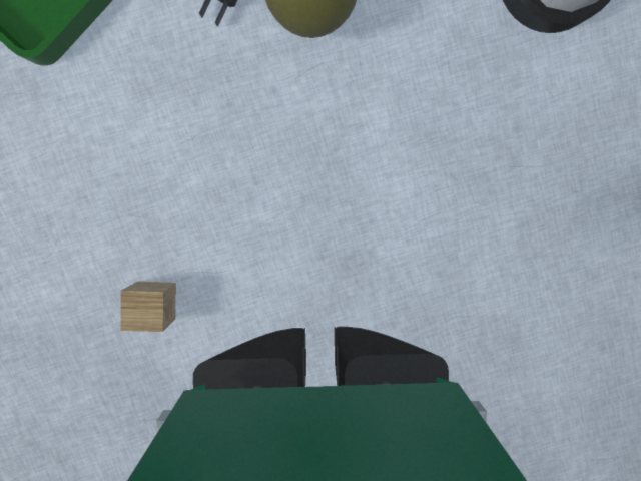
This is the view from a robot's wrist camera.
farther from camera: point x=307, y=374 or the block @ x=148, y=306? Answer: I think point x=307, y=374.
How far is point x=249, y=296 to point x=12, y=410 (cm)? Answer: Around 21.9 centimetres, point to point.
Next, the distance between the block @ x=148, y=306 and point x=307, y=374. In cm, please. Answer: Roughly 14.2 centimetres.
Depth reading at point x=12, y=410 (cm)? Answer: Roughly 32.4 centimetres.
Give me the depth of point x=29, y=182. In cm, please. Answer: Approximately 30.3 centimetres.
